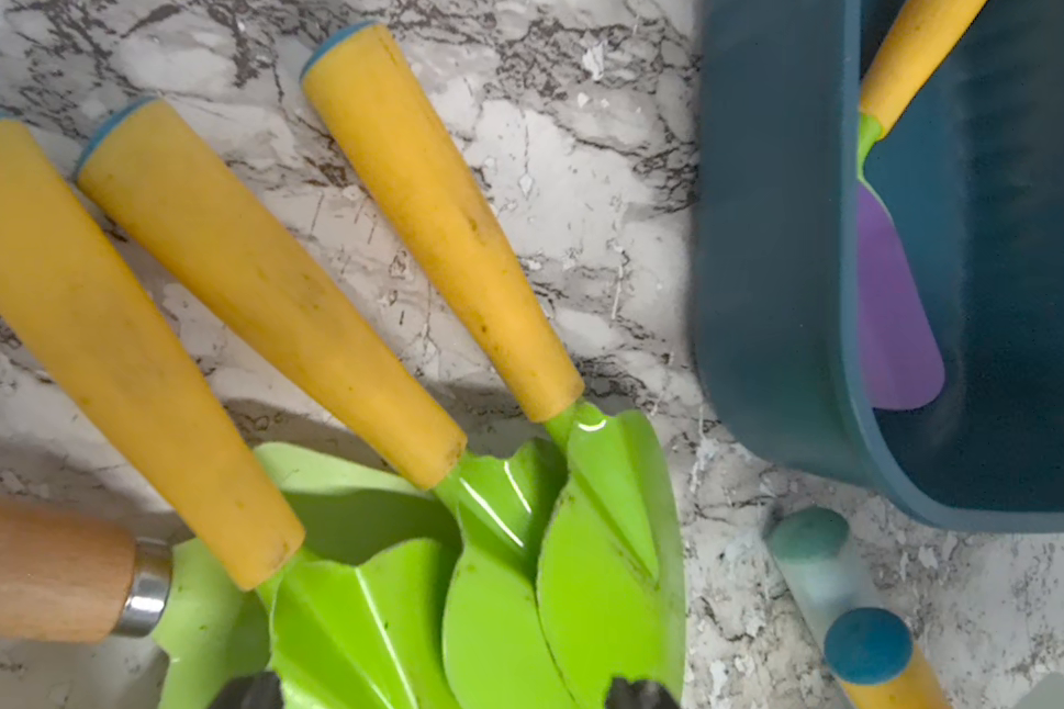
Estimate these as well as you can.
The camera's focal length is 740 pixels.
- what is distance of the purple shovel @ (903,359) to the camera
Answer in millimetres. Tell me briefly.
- In this image, the depth of the purple shovel @ (903,359) is roughly 265 mm.
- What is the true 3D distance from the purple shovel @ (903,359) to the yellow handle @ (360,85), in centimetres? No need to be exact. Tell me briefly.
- Between the purple shovel @ (903,359) and the yellow handle @ (360,85), the distance is 22 cm.
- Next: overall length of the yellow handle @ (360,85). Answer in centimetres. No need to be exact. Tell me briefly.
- A ruler laid along the yellow handle @ (360,85) would read about 10 cm.
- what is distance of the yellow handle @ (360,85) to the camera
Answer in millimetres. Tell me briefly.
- The camera sees the yellow handle @ (360,85) at a depth of 172 mm.
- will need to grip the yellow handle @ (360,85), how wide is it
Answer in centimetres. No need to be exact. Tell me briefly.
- To grasp the yellow handle @ (360,85), the gripper must open about 2 cm.
